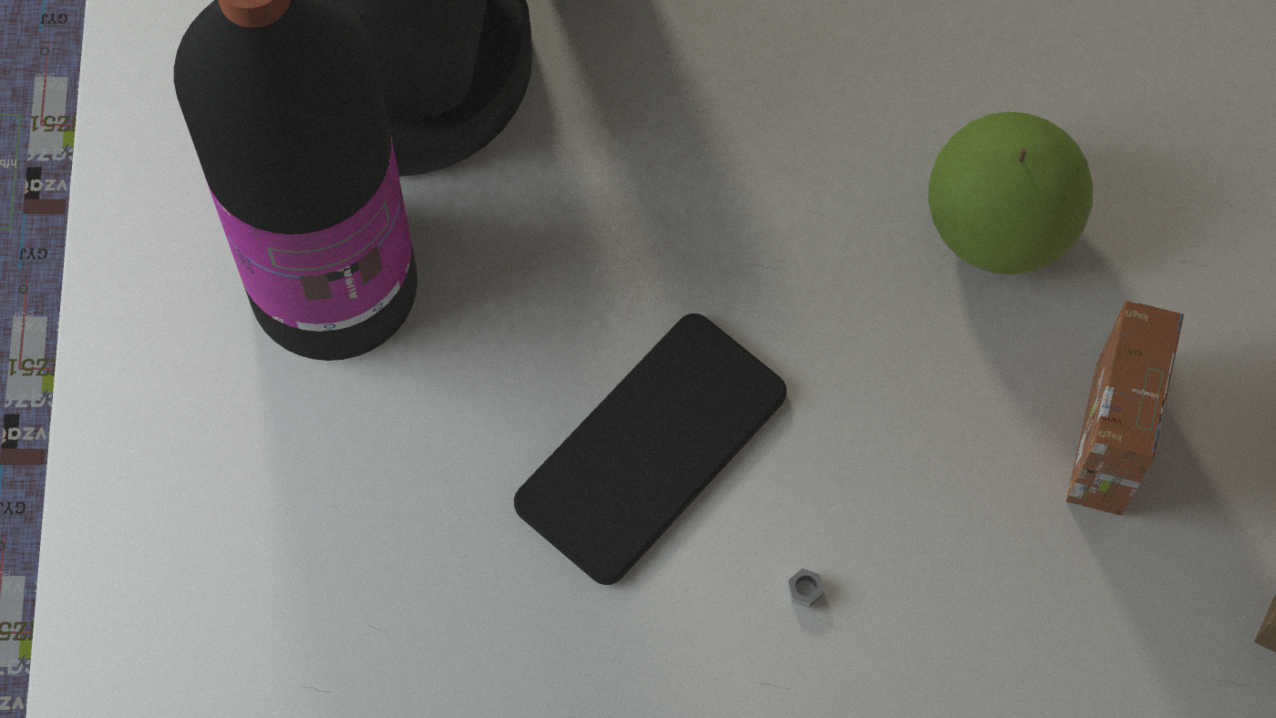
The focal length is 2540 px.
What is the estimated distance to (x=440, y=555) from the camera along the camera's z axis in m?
1.266

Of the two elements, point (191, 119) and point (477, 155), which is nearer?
point (191, 119)

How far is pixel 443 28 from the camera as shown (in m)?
1.226

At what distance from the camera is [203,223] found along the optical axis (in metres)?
1.334

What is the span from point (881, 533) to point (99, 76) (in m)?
0.485

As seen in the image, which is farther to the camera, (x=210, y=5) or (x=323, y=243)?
(x=323, y=243)

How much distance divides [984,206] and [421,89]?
0.287 meters

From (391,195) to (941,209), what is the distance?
0.283 meters

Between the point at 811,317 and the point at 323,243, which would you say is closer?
the point at 323,243

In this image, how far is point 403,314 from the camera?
130.5 cm

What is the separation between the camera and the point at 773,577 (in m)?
1.262

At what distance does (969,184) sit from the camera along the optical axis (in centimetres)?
126.7

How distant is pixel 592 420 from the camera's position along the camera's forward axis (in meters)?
1.284

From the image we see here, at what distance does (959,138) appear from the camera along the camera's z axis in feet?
4.214

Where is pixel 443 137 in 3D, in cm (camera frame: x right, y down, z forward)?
(-10.1, -11.5, 131.6)

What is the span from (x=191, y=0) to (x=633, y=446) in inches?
13.99

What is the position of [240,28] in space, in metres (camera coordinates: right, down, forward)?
(-0.164, -0.136, 1.044)

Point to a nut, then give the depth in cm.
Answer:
(807, 577), 125.6 cm
